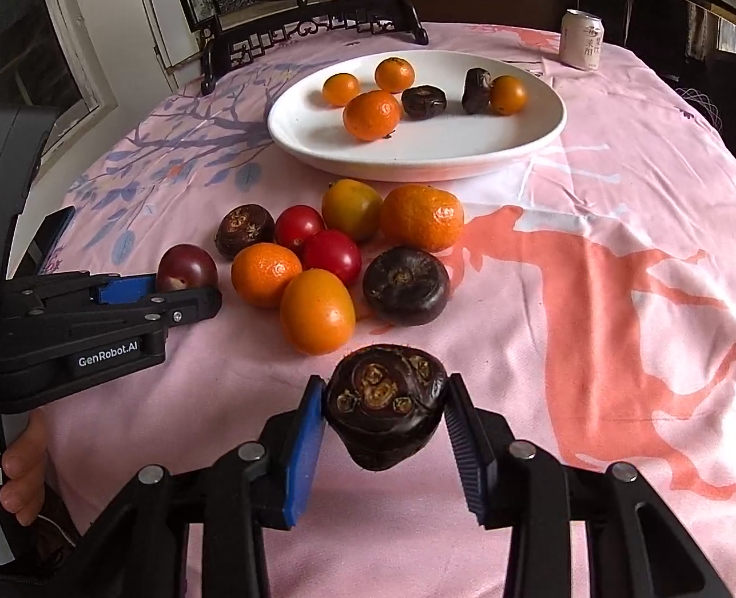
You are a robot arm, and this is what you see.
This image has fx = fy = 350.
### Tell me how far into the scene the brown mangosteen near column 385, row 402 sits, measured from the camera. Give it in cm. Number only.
10.5

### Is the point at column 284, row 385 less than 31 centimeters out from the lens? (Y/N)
Y

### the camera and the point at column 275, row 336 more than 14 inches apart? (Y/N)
N

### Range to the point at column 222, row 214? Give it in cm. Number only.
25.0

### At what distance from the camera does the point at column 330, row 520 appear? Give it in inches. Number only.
4.6

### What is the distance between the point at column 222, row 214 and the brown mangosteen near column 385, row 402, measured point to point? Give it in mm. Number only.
210

